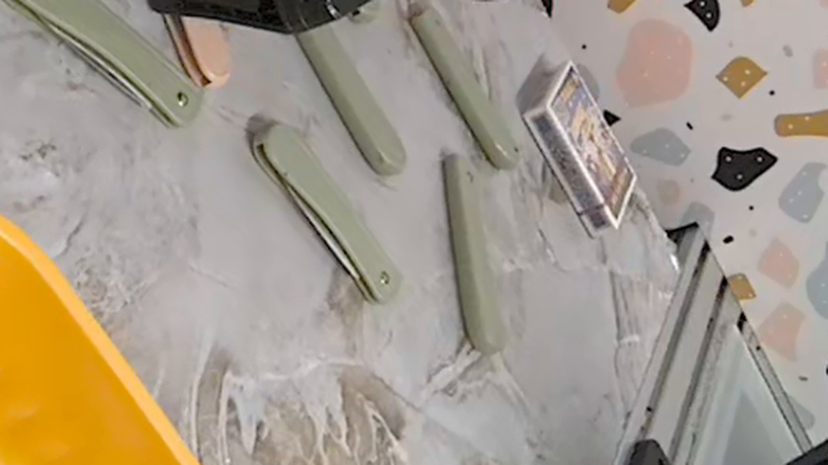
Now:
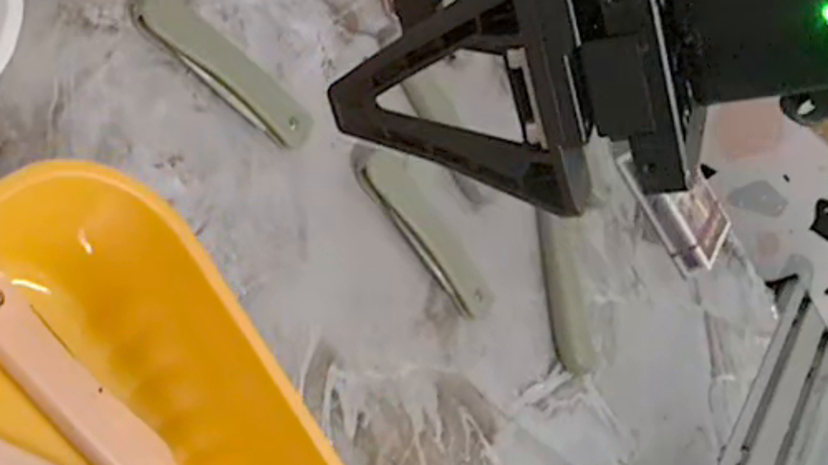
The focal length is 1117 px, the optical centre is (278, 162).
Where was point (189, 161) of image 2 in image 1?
[62, 149]
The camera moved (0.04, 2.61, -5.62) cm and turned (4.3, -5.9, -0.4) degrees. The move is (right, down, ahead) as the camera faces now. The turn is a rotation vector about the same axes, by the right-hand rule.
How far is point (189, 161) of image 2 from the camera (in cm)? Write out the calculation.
Match in image 1: (62, 149)
Lens distortion: small
Corrected for the turn = (62, 149) rotated by (-4.3, 5.9, 0.4) degrees = (179, 231)
Disparity in y = 231 - 161 = 70 px
Pixels from centre = 231 - 162 = 69 px
Depth = (focal length × move down - pixels from centre × move ahead) / disparity = (1117 × 2.61 - 69 × (-5.62)) / 70 = (2915.37 - (-387.78)) / 70 = 3303.15 / 70 = 47.2 cm
